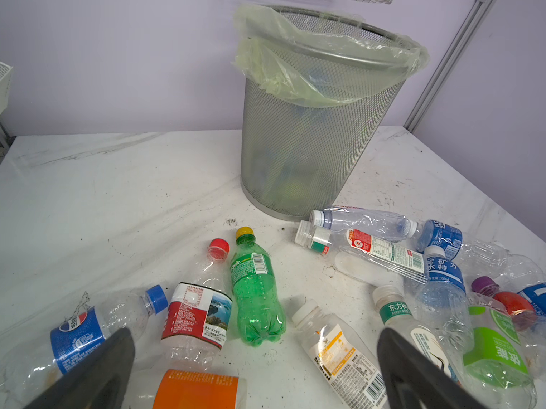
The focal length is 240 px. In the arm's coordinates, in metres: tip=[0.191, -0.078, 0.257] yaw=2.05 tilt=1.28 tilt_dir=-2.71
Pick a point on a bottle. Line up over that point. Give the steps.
Bottle: pixel (260, 310)
Where the gripper would land: below the picture
Offset right in the picture ≈ 0.035 m
Offset up in the picture ≈ 0.099 m
Picture right, in the arm's axes = (cos(yaw), sin(yaw)) = (cos(2.05), sin(2.05)) = (-0.461, 0.887)
Picture up, in the arm's axes = (-sin(yaw), cos(yaw)) = (-0.887, -0.461)
Move = offset right * picture right + offset up * picture up = 0.035 * (-0.461, 0.887) + 0.099 * (-0.887, -0.461) = (-0.104, -0.015) m
Target = tip + move = (0.191, -0.078) + (-0.104, -0.015) = (0.087, -0.093) m
Distance to move = sqrt((-0.104)^2 + (-0.015)^2) = 0.105 m
Lined up before moving (within 0.02 m)? 0.105 >= 0.02, so no
